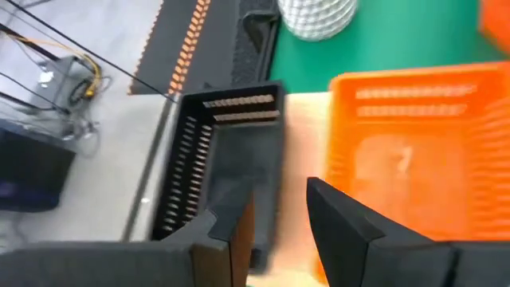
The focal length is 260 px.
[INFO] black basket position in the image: (227,151)
